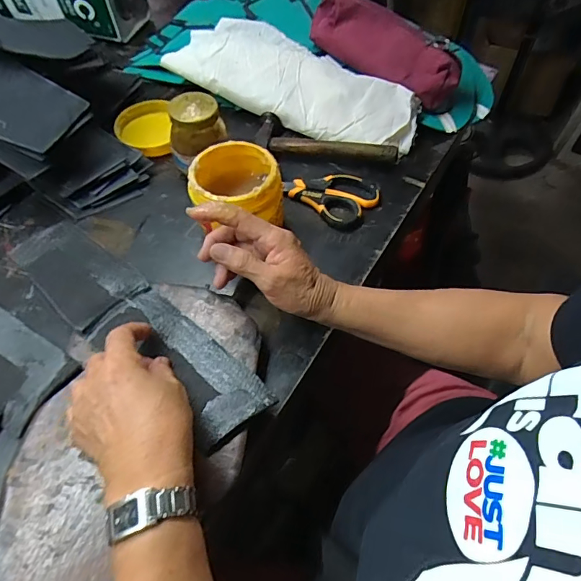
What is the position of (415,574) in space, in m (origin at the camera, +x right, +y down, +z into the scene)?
(0.073, 0.163, 0.255)

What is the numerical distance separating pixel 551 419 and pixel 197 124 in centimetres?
44.4

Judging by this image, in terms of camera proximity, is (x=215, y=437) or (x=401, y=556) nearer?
(x=401, y=556)

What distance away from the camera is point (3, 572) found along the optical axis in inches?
13.22

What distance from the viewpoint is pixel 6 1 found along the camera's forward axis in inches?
28.92

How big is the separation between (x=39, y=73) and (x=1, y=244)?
0.614 feet

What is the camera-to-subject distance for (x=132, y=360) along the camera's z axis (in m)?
0.342

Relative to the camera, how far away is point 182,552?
27.9 cm

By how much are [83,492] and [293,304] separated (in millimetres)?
214

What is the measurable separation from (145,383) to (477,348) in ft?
0.919

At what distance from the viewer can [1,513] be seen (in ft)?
1.167

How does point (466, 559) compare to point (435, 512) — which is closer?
point (466, 559)

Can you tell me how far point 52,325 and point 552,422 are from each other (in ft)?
1.421

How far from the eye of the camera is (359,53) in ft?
2.057

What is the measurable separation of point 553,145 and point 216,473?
5.506 ft

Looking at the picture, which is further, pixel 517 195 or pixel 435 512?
pixel 517 195

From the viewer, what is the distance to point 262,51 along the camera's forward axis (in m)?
0.632

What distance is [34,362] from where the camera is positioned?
1.392 feet

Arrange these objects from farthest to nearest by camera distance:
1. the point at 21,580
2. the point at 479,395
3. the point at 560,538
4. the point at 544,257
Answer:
1. the point at 544,257
2. the point at 479,395
3. the point at 21,580
4. the point at 560,538

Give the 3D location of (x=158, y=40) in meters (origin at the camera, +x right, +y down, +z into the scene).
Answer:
(-0.204, -0.397, 0.720)

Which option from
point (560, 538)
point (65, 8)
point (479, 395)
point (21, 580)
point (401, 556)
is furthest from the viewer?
point (65, 8)

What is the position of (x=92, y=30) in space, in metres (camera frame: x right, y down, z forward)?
(-0.307, -0.411, 0.730)

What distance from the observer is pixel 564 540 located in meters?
0.195
